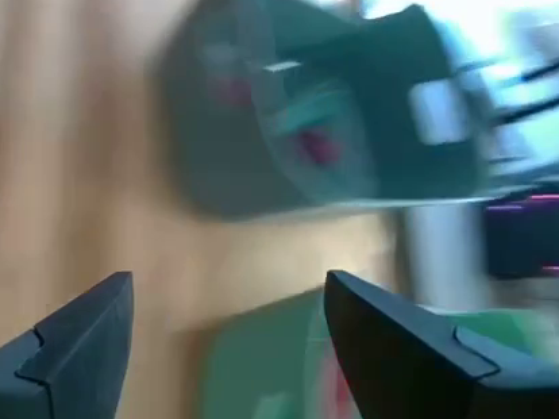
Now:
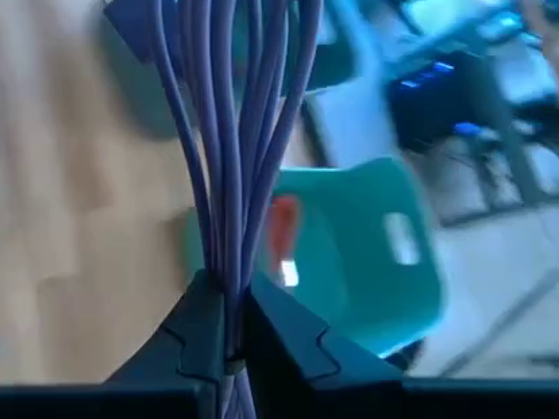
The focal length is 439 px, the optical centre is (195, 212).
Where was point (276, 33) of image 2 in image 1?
moved
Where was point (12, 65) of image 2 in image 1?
[34, 85]
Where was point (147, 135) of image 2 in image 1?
[190, 210]
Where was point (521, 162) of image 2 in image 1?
out of view
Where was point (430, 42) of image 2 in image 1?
[529, 170]
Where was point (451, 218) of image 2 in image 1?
hidden
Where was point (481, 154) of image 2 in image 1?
out of view
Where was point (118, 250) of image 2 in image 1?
hidden
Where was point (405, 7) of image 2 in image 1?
[505, 130]
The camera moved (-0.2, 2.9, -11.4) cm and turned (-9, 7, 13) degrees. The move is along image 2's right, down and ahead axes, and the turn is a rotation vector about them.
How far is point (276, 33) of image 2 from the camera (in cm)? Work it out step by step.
In image 1: it moved, so can't triangulate
Depth: about 9.7 cm
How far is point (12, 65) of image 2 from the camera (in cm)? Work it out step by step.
In image 1: (34, 85)
Lens distortion: small
With the camera's turn undone = (34, 85) rotated by (9, -7, -13) degrees = (-77, 48)
Shift in x = -77 - 12 = -89 px
Pixels from centre = -77 - 195 = -272 px
Depth = (focal length * move right - pixels from centre * move ahead) / shift = (439 * (-0.2) - (-272) * (-11.4)) / (-89) = (-87.8 - 3100.8) / (-89) = -3188.6 / (-89) = 35.8 cm
